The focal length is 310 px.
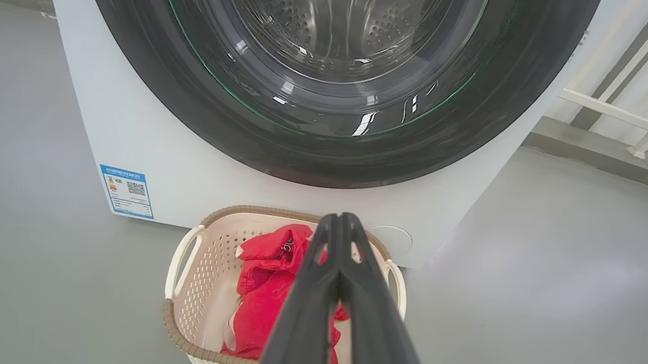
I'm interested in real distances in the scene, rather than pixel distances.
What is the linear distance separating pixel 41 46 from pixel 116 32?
874mm

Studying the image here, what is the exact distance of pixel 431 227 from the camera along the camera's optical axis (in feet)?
1.901

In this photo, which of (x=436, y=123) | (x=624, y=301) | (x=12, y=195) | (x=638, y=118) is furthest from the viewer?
(x=638, y=118)

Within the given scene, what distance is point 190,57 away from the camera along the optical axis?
40.0 centimetres

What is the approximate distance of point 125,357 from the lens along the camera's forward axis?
43.2cm

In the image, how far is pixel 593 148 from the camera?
4.385ft

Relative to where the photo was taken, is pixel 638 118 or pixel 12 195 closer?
pixel 12 195

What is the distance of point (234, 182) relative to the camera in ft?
1.737

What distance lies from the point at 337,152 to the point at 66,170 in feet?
1.929

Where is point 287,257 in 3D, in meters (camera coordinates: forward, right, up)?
(0.469, -0.054, -0.115)

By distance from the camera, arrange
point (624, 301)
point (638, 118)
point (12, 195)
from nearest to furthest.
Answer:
point (12, 195) → point (624, 301) → point (638, 118)

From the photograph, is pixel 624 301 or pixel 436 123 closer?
pixel 436 123

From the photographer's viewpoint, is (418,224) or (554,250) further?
(554,250)

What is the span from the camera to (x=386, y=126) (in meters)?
0.427

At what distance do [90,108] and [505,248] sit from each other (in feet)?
3.193

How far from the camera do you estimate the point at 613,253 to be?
0.956 m

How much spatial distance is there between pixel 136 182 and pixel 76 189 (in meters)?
0.193

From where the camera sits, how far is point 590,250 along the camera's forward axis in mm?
934

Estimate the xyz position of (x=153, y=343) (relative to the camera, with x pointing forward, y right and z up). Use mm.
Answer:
(455, -253, -241)

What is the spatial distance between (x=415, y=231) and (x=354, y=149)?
247 mm

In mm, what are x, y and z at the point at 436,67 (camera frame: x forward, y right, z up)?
(383, 142, 144)

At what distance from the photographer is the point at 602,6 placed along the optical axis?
0.323 meters

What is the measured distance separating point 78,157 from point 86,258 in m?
0.277
